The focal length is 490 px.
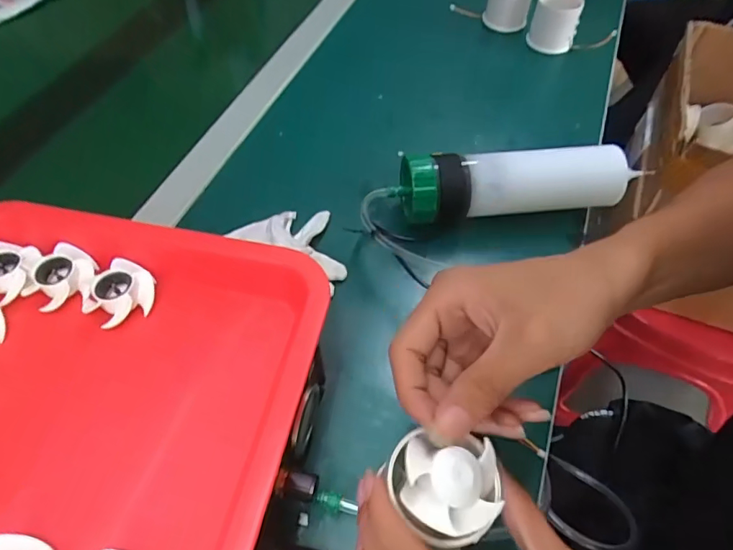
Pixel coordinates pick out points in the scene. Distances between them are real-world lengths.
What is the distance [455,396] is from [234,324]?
15.7 centimetres

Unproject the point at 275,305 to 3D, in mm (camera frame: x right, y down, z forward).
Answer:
(-57, 19, 308)

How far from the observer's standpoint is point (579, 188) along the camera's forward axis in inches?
17.10

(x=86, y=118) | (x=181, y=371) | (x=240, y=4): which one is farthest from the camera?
(x=240, y=4)

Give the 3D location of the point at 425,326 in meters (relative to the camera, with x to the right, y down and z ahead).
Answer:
(0.028, 0.024, 0.231)

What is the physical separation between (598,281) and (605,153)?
0.248 metres

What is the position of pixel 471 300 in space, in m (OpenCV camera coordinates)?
(0.049, 0.012, 0.226)

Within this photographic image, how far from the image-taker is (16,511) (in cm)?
25.4

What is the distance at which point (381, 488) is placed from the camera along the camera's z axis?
21.5cm

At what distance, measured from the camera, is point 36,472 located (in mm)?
269

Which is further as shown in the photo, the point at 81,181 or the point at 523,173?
the point at 81,181

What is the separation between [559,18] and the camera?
58.8cm

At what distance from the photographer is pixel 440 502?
205 millimetres

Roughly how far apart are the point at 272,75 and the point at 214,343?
2.460 ft

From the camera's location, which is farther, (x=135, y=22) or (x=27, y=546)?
(x=135, y=22)

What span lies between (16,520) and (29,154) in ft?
3.529

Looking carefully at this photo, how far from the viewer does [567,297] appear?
22.4cm

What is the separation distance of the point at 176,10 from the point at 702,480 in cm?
108.3

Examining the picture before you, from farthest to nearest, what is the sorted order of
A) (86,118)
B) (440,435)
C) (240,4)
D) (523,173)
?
1. (240,4)
2. (86,118)
3. (523,173)
4. (440,435)

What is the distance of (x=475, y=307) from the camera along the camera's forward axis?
0.226 metres

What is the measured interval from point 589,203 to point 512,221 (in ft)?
0.236

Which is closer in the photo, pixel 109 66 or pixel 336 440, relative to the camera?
pixel 336 440

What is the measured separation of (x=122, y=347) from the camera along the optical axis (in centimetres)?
30.9
